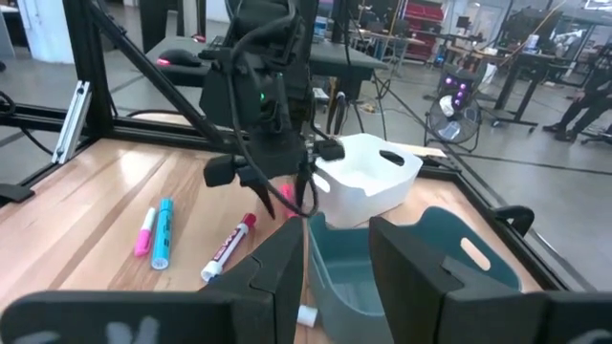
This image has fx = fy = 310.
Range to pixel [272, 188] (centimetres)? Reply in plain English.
Relative to the camera, pixel [272, 188] sits at a depth of 34.3 centimetres.
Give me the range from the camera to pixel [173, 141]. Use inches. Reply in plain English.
The camera sees pixel [173, 141] at a depth of 23.7 inches.
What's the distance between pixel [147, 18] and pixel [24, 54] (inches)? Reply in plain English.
Going straight from pixel [147, 18] to pixel [24, 54] covers 66.3 inches.
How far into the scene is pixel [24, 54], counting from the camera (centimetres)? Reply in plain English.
Pixel [24, 54] has a depth from the camera of 357.6 centimetres.
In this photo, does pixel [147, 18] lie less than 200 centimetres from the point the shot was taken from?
No
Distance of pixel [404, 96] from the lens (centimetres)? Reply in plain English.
Pixel [404, 96] sits 386.9 centimetres from the camera.
